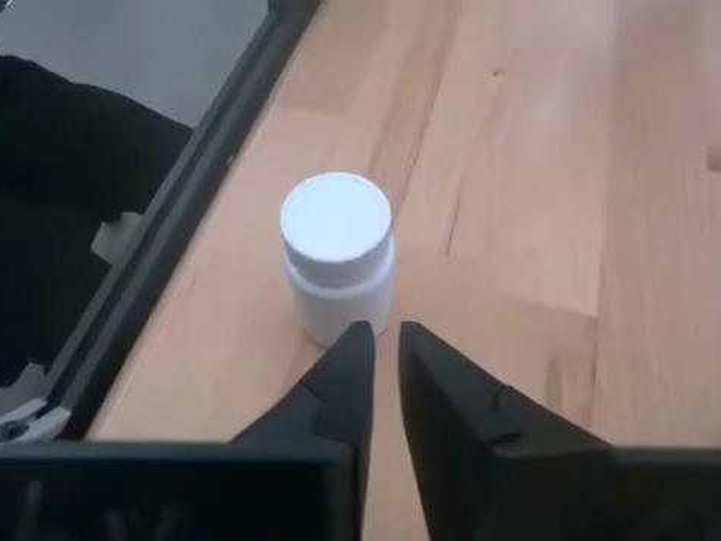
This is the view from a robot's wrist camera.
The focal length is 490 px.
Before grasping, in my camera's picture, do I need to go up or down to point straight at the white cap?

up

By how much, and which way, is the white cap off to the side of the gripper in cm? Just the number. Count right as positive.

-1.2

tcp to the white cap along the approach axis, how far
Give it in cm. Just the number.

6.2

